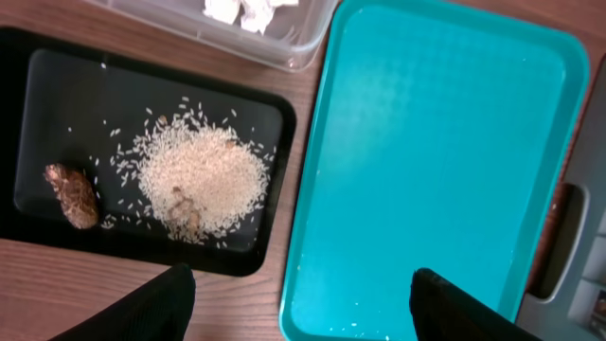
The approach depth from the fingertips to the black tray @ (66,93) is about 229 mm.
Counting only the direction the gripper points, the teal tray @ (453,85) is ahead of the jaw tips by 285 mm.
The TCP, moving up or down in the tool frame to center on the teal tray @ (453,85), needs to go 7 mm up.
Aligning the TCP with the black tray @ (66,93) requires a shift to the left.
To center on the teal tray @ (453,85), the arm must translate right.
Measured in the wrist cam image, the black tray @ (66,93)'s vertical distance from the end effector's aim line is 10 mm up.
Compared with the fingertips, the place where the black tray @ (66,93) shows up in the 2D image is higher.
